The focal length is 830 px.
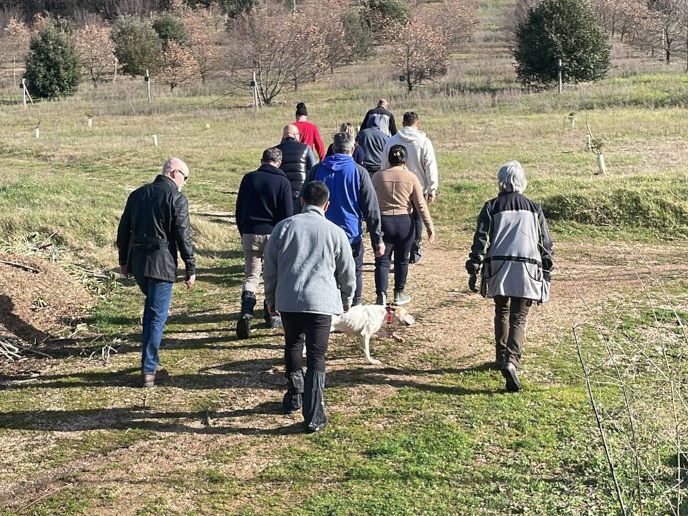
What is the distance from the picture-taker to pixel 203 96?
39.3m

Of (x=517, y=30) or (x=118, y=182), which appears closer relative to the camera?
(x=118, y=182)

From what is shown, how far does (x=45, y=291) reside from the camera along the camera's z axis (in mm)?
9060

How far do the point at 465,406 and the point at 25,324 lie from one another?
4761 mm

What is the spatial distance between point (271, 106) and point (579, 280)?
87.9 feet

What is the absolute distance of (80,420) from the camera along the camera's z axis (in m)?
6.00

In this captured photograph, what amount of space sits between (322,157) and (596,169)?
775 centimetres

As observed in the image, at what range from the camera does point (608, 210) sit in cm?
1243

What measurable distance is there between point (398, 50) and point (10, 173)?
23353 mm

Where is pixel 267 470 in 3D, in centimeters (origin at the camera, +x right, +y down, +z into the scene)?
(-47, 132, 512)

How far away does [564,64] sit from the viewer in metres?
31.0

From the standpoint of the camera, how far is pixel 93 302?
368 inches

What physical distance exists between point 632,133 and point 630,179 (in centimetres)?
693

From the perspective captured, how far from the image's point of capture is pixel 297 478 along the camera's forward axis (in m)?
5.00

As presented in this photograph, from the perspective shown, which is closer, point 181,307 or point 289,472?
point 289,472

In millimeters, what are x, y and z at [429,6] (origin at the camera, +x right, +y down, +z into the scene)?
(6298, -18453, 60743)

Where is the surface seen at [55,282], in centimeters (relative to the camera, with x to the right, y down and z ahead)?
(-328, 28, 935)

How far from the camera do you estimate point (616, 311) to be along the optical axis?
806 centimetres

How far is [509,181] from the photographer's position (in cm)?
634

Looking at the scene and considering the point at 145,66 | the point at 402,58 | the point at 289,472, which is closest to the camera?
the point at 289,472

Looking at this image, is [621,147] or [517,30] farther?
[517,30]

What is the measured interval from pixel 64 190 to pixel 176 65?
30887mm

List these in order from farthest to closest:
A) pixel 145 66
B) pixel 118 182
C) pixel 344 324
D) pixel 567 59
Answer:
1. pixel 145 66
2. pixel 567 59
3. pixel 118 182
4. pixel 344 324
